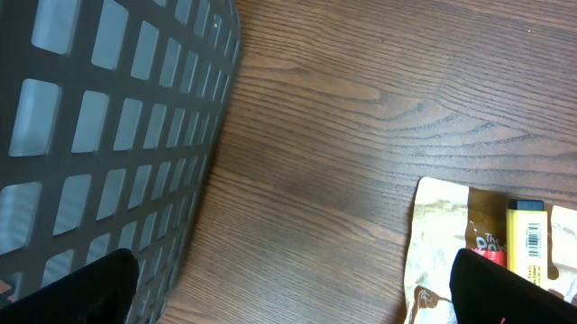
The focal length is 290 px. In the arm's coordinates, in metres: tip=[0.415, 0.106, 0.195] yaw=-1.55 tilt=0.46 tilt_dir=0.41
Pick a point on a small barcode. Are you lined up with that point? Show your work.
Small barcode: at (534, 229)
Spot straight below the gripper: (325, 190)
Error right in the image ≈ 0.163 m
Error up in the image ≈ -0.019 m
Image right, in the arm's axes = (cos(yaw), sin(yaw)) = (cos(-1.55), sin(-1.55)) = (0.021, -1.000)
Image up, in the arm's axes = (-sin(yaw), cos(yaw)) = (1.000, 0.021)
Move = error right × image right + error up × image up = 0.163 × (0.021, -1.000) + (-0.019) × (1.000, 0.021) = (-0.016, -0.163) m
New position = tip + move = (0.415, 0.106) + (-0.016, -0.163) = (0.399, -0.057) m
Distance to move = √((-0.016)² + (-0.163)²) = 0.164 m
Lined up (within 0.02 m)? 0.164 ≥ 0.02, so no
